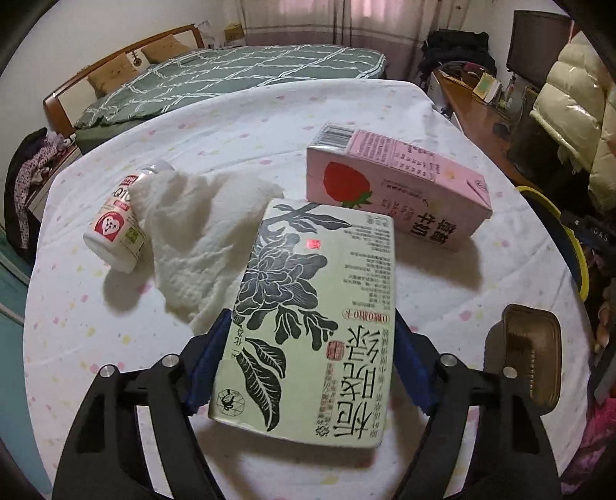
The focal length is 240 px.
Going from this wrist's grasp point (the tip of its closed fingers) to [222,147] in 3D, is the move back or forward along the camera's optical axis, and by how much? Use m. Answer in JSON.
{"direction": "forward", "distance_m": 0.087}

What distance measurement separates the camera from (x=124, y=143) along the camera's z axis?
21.7 centimetres

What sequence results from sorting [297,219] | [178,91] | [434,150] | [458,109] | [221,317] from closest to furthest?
1. [221,317]
2. [297,219]
3. [434,150]
4. [458,109]
5. [178,91]

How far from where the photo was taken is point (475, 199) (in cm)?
11.2

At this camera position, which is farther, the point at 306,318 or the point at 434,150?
the point at 434,150

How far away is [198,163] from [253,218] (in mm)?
120

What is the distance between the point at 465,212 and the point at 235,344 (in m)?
0.144

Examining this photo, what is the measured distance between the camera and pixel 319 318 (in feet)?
0.300

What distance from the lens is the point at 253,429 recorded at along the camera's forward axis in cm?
6.5

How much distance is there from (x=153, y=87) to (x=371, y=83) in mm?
1684

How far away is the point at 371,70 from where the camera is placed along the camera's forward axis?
3.247 ft

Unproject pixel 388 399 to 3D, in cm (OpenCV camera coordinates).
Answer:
(3.1, 5.5, 7.3)

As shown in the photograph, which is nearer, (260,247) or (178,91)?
(260,247)

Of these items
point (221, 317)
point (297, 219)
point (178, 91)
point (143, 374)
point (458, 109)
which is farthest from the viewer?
point (178, 91)

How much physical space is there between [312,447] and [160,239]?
0.139m

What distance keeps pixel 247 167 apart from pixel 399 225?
0.447ft

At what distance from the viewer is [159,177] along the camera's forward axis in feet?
0.401

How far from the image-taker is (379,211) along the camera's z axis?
0.495 ft

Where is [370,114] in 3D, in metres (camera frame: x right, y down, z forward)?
(0.081, -0.174, 0.253)

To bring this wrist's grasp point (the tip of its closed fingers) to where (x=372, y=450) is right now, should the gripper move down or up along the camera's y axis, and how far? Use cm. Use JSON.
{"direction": "down", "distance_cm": 6.8}

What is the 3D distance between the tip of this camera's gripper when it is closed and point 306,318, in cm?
4.0

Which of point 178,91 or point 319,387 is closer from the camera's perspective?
point 319,387

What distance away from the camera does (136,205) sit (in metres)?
0.121

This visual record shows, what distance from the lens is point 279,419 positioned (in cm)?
6.8

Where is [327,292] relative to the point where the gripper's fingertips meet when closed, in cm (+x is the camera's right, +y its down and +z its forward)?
(0.9, -1.9, -3.3)

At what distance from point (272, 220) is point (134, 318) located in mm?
114

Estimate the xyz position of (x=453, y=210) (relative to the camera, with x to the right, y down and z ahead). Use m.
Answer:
(0.091, -0.026, 0.123)
